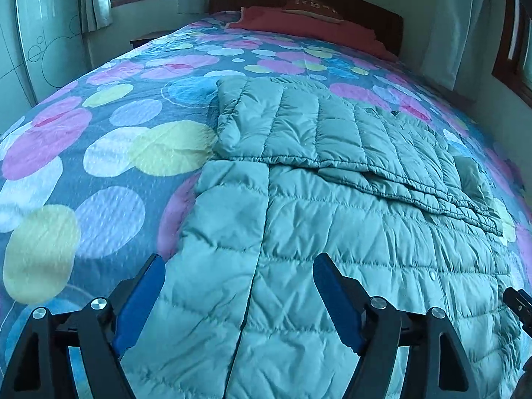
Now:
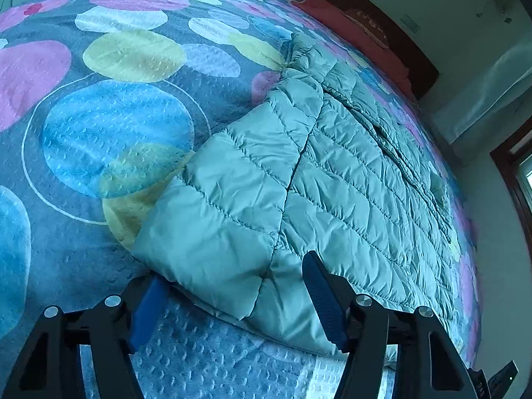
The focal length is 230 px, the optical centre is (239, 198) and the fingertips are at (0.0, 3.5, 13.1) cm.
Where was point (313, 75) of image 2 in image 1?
[245, 153]
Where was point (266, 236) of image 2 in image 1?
out of view
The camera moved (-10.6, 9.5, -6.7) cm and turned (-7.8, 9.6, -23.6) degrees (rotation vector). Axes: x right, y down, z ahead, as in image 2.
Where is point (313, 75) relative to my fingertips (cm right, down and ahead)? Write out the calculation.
In image 1: (245, 153)
Lens distortion: too large to triangulate
Estimated depth: about 27.0 cm
Right of the camera: about 10.1 cm
Down from the camera: about -16.7 cm
From the fingertips = (right, down, depth) - fingertips = (10.1, -16.7, 27.0) - (0.0, 3.5, 13.1) = (10.1, -20.2, 13.9) cm
Between the fingers? no
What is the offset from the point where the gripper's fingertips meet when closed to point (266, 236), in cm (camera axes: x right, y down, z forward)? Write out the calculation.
In image 1: out of view, so can't triangulate
Estimated depth: about 13.3 cm
Right of the camera = (x - centre x) * depth / focal length = (266 - 239) * 13.3 / 230 = 1.6 cm
Down from the camera = (y - centre y) * depth / focal length = (236 - 198) * 13.3 / 230 = 2.2 cm
From the fingertips = (right, down, depth) - fingertips = (1.6, 2.2, 13.3) - (0.0, 3.5, 13.1) = (1.6, -1.3, 0.2) cm
Between the fingers? maybe
